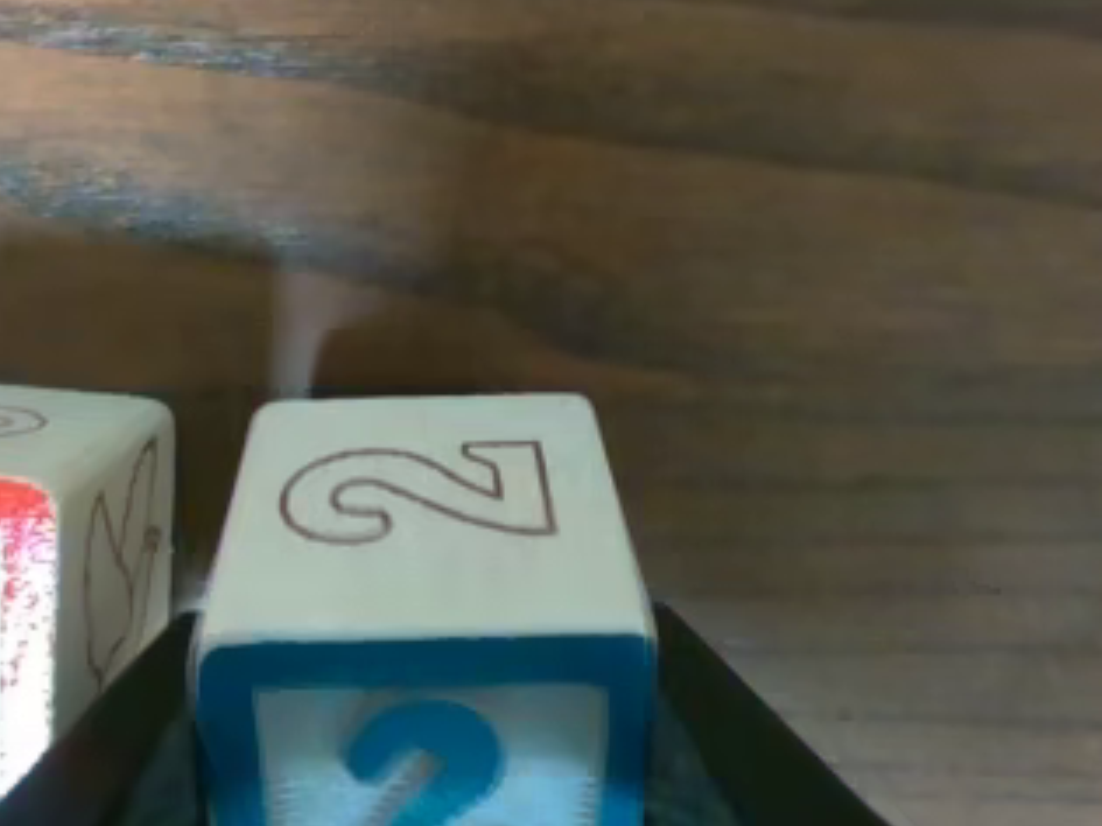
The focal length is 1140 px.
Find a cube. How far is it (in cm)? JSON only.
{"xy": [425, 642], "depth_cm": 7.3}
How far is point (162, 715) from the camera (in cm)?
7.7
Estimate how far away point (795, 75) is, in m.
0.103
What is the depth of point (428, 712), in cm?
7.5
